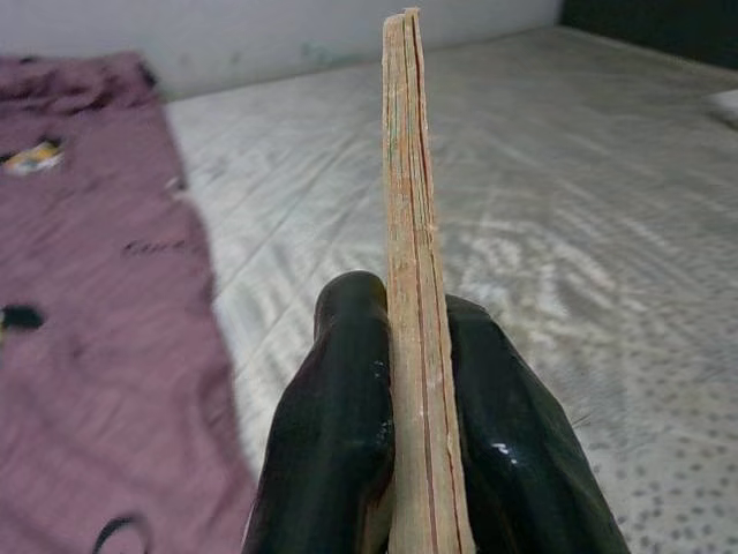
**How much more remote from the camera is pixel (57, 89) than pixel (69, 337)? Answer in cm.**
~43.8 cm

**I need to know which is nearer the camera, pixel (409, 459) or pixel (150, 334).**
pixel (409, 459)

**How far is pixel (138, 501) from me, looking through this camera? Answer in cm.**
~36.8 cm

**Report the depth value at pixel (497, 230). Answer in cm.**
~67.3 cm

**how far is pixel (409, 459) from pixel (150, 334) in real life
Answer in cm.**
~50.7 cm

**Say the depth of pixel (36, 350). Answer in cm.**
~50.8 cm

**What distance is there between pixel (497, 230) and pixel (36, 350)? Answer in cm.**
~58.6 cm

